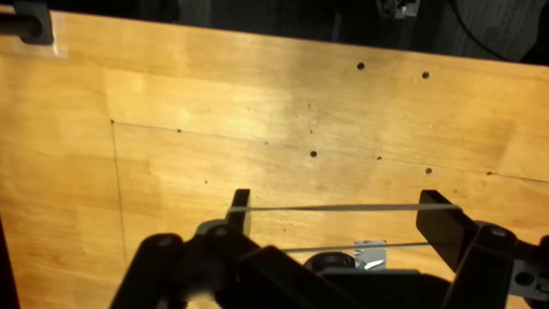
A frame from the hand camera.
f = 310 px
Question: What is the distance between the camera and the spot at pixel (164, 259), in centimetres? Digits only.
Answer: 9.7

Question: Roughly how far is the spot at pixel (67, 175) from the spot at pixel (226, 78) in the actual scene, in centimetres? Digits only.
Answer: 31.1

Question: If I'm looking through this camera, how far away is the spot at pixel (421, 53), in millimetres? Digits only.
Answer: 379

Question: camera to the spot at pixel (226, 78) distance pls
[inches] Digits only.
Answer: 16.4

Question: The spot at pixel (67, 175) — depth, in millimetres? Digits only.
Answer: 503

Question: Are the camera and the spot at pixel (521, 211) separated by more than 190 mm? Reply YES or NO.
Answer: YES.

